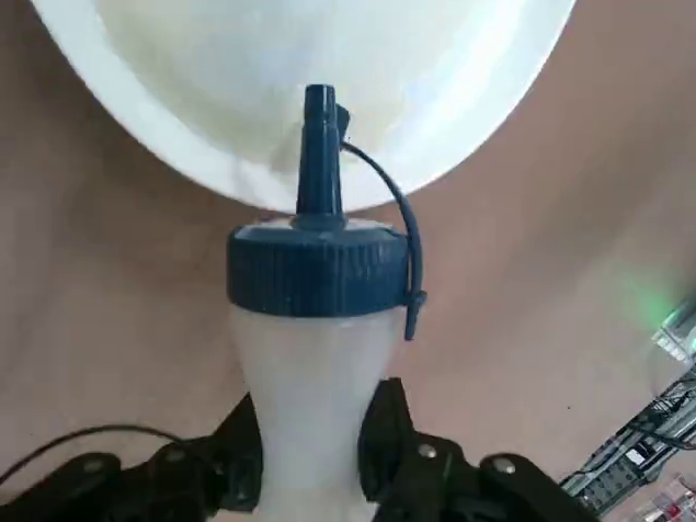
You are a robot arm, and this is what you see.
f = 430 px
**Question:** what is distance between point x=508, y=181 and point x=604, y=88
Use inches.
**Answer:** 2.8 in.

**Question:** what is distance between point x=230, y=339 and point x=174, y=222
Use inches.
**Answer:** 3.0 in.

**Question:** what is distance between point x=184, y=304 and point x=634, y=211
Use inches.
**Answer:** 12.6 in.

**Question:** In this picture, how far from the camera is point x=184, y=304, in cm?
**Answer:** 19.8 cm.

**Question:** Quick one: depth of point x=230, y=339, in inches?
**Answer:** 8.7 in.

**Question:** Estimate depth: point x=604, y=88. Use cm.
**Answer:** 23.0 cm.

